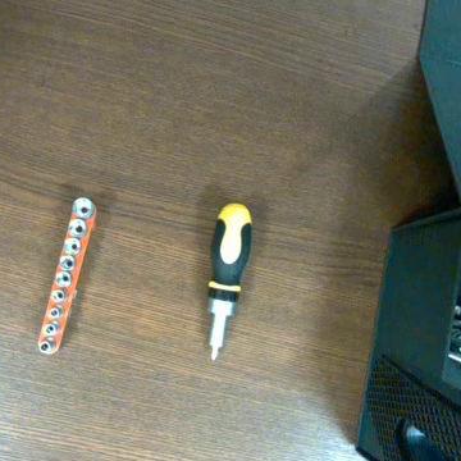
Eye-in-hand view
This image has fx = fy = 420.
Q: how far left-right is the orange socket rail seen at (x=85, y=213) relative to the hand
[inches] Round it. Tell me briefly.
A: Probably 3 inches left.
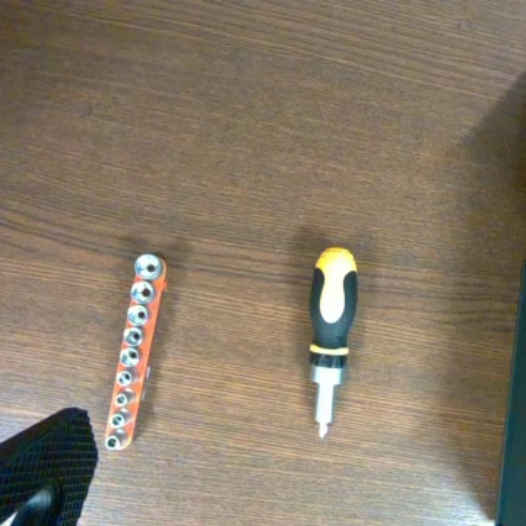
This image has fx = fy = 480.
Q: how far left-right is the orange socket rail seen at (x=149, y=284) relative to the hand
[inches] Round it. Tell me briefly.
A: Probably 4 inches left.
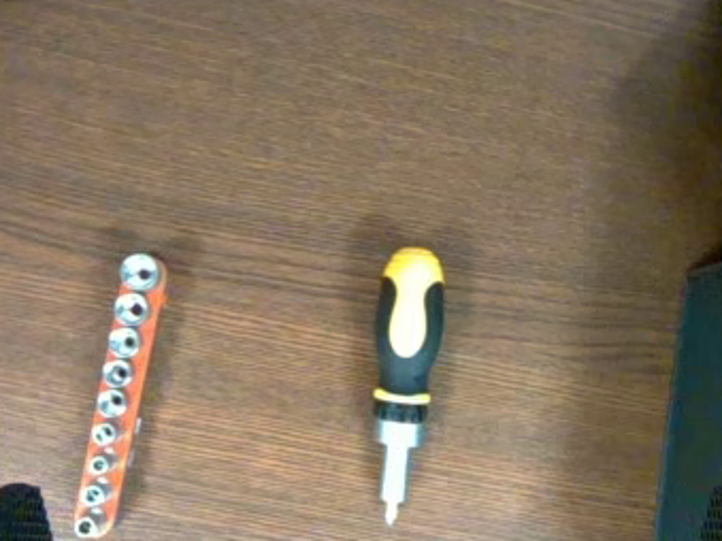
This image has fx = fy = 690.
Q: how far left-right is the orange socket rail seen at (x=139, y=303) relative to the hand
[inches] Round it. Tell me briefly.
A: Probably 4 inches left.
